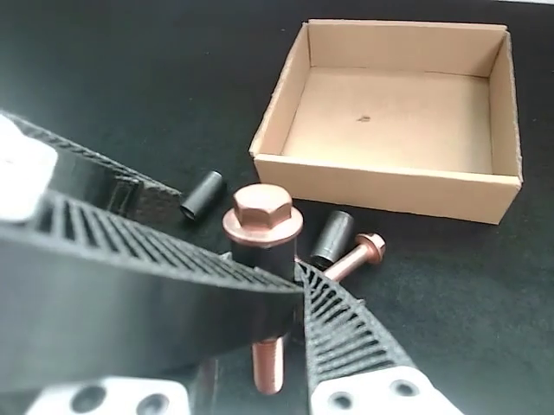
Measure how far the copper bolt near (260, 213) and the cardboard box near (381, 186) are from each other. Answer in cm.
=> Approx. 16.6 cm
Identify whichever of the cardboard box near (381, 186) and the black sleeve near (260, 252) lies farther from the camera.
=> The cardboard box
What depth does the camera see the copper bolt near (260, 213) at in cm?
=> Approx. 11.0 cm
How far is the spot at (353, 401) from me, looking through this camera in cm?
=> Approx. 7.5 cm
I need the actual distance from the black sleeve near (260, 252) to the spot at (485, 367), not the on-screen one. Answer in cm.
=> Approx. 16.7 cm
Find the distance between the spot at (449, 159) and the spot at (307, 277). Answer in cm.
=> Approx. 21.2 cm
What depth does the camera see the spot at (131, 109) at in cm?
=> Approx. 39.3 cm
